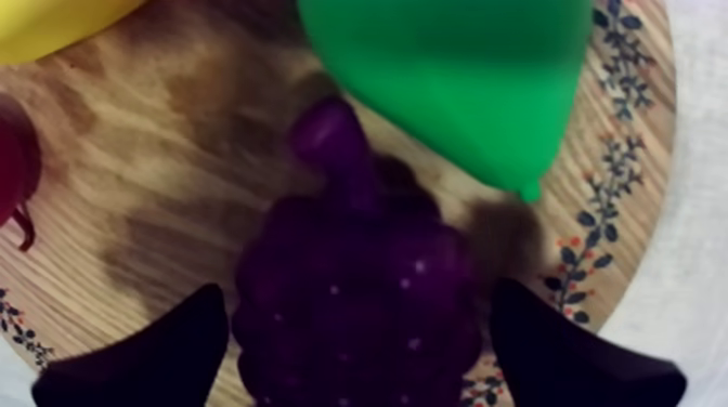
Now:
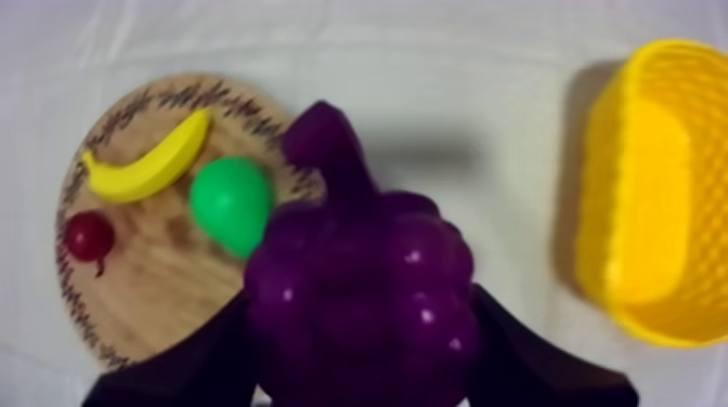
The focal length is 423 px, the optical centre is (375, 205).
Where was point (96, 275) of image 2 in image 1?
[22, 247]
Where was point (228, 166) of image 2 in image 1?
out of view
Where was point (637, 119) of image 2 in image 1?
out of view
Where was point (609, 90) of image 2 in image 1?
out of view
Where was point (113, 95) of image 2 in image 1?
out of view
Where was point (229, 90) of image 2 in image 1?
out of view
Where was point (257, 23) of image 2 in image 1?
out of view
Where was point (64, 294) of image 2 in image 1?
out of view
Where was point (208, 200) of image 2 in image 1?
out of view
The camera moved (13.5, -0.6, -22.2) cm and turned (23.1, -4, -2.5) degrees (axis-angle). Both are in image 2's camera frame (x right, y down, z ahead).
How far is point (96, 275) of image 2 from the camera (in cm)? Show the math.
Same point in image 1: (22, 247)
Lens distortion: too large to triangulate
Estimated depth ≈ 34.4 cm
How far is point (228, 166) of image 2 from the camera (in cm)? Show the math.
Same point in image 1: out of view, so can't triangulate
Estimated depth ≈ 29.2 cm
